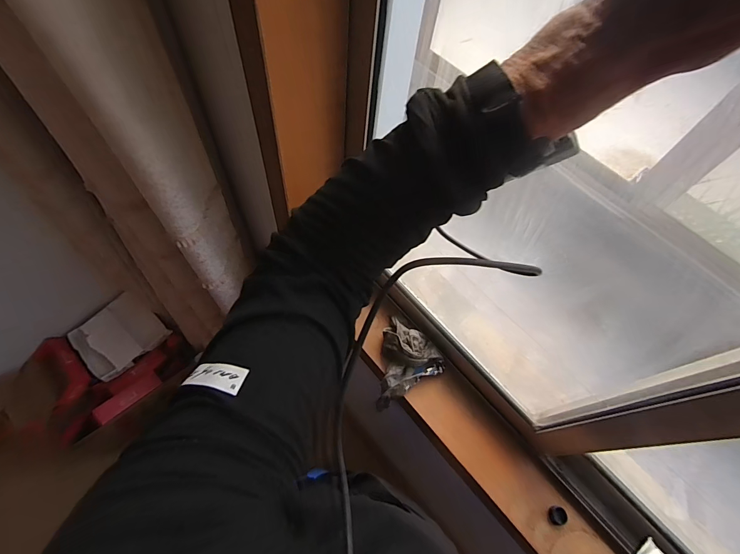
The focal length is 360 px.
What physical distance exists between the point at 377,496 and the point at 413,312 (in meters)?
0.33

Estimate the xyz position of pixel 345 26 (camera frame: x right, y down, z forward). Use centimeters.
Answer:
(-2.8, -28.8, 41.2)

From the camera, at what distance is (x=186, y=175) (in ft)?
1.90

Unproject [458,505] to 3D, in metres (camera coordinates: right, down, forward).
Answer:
(0.287, 0.742, 1.162)

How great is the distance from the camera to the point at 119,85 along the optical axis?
415 mm

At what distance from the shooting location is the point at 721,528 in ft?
4.38

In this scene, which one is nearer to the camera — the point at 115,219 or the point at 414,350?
the point at 414,350

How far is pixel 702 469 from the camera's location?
139.8cm

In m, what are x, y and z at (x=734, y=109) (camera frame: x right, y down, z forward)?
(1.168, -0.537, 1.150)

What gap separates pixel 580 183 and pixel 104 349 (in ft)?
6.54

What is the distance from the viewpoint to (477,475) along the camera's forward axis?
0.61m

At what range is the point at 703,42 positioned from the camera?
6.78 inches

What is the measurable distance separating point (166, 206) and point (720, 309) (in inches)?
78.80

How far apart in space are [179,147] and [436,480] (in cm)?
121.3

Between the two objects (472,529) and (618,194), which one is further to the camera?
(618,194)

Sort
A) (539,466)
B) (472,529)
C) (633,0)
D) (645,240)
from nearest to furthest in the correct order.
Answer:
(633,0) → (539,466) → (472,529) → (645,240)

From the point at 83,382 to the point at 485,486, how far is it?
1156 mm

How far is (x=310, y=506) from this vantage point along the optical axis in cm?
18.8

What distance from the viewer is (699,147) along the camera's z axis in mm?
1311

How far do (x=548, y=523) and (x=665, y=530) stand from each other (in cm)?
16.2

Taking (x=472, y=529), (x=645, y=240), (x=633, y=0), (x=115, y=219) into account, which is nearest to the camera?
(x=633, y=0)

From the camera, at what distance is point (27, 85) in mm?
513

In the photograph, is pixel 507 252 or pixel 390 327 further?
pixel 507 252
